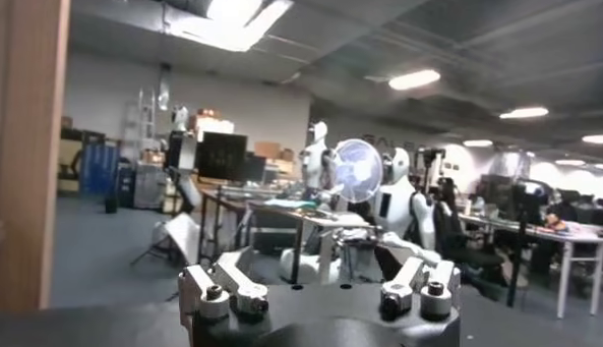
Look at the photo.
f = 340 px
distance from camera to the spot at pixel (20, 73)? A rough figure will do.
=> 100 centimeters
distance from camera to the spot at pixel (253, 107)? A rough figure will do.
=> 672 centimeters
distance from camera to the spot at pixel (394, 211)? A rough figure will do.
=> 210 centimeters
distance from camera to the spot at pixel (365, 172)? A rough figure will do.
=> 184 centimeters
